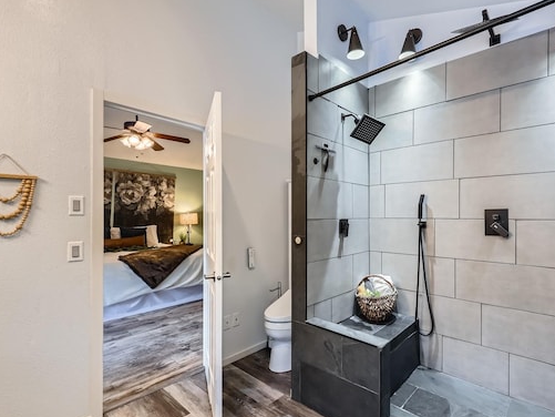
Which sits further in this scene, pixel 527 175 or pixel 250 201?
pixel 250 201

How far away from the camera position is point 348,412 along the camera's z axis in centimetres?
160

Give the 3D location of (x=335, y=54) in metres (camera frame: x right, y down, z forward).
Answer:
(0.43, -1.12, 2.11)

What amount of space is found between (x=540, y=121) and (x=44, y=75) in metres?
2.77

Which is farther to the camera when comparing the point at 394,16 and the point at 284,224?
the point at 284,224

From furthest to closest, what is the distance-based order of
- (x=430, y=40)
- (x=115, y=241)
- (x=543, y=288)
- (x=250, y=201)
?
(x=115, y=241) > (x=250, y=201) > (x=430, y=40) > (x=543, y=288)

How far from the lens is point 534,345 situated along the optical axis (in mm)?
1510

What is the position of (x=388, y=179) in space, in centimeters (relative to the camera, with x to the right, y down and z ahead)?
(88, -23, 219)

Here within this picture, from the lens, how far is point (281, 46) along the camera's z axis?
292 centimetres

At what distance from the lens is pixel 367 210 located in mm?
2297

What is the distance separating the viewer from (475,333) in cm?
174

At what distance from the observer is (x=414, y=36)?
82.5 inches

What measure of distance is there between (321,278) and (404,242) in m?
0.71

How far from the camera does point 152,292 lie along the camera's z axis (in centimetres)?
388

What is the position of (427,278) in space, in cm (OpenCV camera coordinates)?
(109, 51, 197)

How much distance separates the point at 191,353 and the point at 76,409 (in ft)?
3.27

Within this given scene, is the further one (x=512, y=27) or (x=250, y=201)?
(x=250, y=201)

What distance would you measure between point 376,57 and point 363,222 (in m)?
1.37

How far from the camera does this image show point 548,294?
147 cm

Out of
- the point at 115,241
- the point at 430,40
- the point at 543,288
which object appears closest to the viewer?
the point at 543,288

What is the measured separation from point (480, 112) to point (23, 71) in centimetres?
262

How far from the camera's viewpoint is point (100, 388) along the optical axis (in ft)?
6.04

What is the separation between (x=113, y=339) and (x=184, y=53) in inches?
108
